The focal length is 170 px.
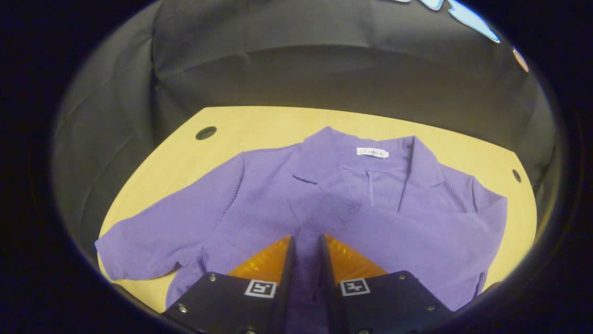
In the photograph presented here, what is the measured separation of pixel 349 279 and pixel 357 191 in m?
0.148

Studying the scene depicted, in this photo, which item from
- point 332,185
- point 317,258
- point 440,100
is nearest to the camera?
point 317,258

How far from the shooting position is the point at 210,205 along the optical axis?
199 millimetres

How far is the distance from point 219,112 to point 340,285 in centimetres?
50.0

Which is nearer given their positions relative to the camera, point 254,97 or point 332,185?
point 332,185

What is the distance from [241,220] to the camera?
18.2cm

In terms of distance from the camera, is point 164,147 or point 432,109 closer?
point 432,109

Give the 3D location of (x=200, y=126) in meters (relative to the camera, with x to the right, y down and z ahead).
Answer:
(-0.254, -0.120, 0.383)

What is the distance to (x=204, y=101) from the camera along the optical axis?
1.509 feet

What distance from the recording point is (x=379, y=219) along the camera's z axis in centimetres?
16.1

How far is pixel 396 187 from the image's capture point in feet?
0.661

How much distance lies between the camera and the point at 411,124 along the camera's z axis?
1.020 ft

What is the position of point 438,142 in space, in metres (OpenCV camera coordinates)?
(0.293, -0.056, 0.259)

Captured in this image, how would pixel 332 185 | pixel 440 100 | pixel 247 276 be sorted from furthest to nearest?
pixel 440 100, pixel 332 185, pixel 247 276

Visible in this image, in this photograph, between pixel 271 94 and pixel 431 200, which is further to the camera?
pixel 271 94

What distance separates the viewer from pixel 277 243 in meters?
0.123

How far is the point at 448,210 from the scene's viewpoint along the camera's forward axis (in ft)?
0.502

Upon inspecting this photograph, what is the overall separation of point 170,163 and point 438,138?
1.883 feet

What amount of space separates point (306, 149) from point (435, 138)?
28.5 centimetres

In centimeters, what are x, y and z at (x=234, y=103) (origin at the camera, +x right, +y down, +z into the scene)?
(-18.2, -20.7, 43.7)

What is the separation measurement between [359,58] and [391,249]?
0.360 metres

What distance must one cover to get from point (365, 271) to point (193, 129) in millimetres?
467

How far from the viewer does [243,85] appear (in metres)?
0.382
